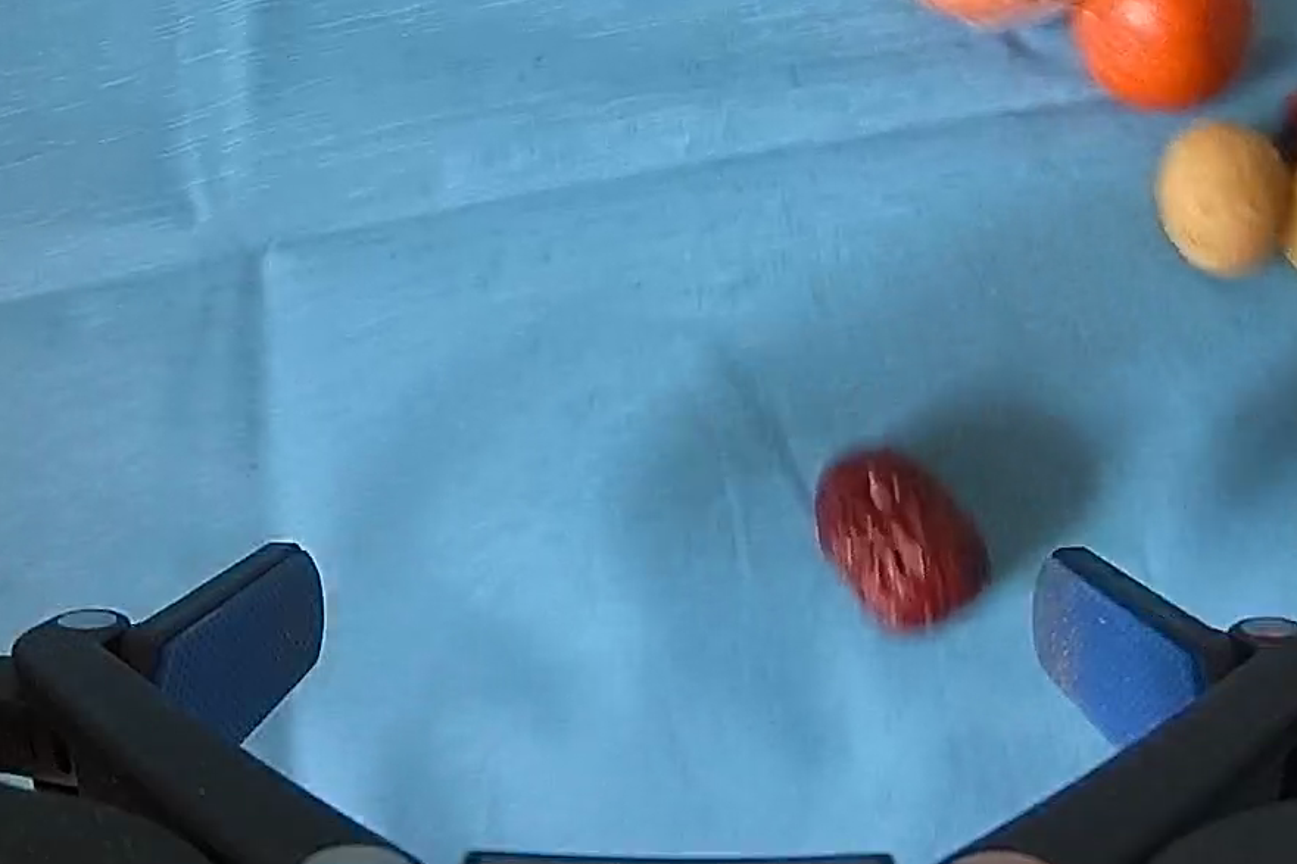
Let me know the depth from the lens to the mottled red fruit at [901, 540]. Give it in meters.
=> Roughly 0.165 m.
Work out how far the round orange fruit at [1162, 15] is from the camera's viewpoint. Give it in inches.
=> Roughly 7.3 in.
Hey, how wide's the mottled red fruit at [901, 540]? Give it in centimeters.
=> Roughly 2.1 cm.
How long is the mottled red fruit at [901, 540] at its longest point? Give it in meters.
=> Roughly 0.031 m.
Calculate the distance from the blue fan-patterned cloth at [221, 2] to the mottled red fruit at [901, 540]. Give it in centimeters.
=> Roughly 18.6 cm.
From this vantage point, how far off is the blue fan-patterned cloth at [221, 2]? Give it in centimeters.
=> Roughly 22.8 cm.
